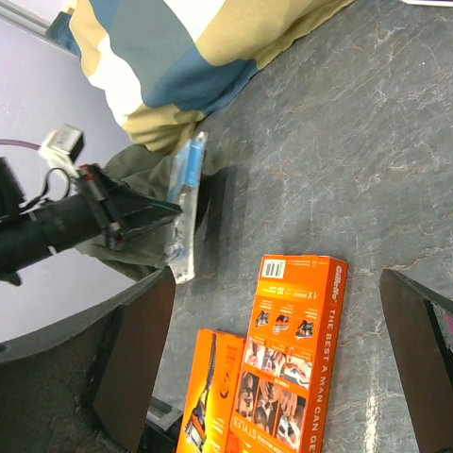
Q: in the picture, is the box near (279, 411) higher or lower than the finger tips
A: lower
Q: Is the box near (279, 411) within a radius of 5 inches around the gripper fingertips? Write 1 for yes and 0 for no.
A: 0
